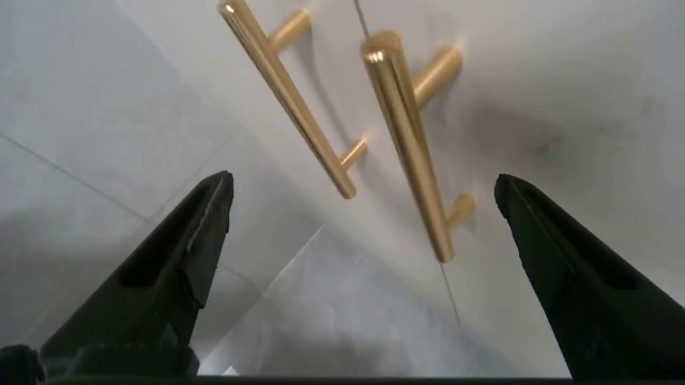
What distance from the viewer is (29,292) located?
1.690 ft

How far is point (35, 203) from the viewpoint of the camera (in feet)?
1.529

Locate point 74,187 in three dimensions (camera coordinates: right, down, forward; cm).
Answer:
(-37.1, -0.8, 48.4)

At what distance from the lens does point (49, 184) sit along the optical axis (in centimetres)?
46.5

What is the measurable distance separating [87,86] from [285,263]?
0.540 metres

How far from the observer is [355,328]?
0.756 metres

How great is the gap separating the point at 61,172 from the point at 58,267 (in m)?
0.160

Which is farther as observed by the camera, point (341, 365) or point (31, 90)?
point (341, 365)

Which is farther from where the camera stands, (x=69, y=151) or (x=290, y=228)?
(x=290, y=228)

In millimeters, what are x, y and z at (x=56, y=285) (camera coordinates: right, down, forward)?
(-436, 142, 533)

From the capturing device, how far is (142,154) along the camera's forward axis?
0.518 meters

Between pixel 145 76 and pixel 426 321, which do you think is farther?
pixel 426 321

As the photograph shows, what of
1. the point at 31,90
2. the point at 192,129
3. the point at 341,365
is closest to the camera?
the point at 31,90

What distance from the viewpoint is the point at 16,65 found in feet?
1.286

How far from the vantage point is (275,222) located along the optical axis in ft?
2.476

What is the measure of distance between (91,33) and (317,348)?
689 mm

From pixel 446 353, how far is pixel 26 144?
73.2 cm

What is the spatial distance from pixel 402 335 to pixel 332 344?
0.523ft

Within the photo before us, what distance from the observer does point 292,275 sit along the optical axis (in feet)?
2.859

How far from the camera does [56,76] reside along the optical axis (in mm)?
416

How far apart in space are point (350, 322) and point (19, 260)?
22.96 inches

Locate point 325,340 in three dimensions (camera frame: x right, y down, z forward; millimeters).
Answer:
(-29, 327, 769)

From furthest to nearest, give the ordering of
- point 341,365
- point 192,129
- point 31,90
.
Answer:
point 341,365
point 192,129
point 31,90
